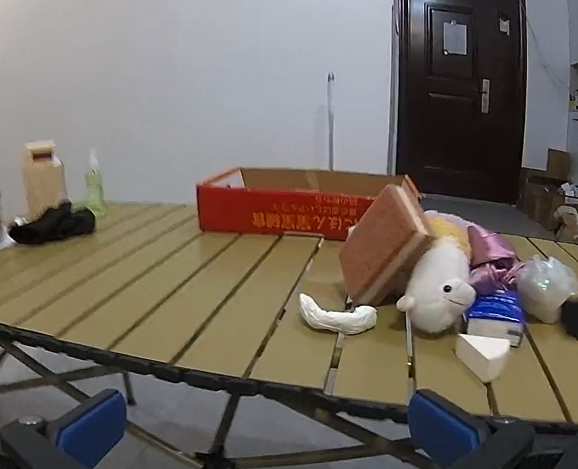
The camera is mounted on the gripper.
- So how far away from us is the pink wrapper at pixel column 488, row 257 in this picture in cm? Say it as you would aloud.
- thirty-nine centimetres
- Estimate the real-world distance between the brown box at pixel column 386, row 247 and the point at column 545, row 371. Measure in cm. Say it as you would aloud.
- eighteen centimetres
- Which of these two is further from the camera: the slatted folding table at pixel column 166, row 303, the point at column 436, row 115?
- the point at column 436, row 115
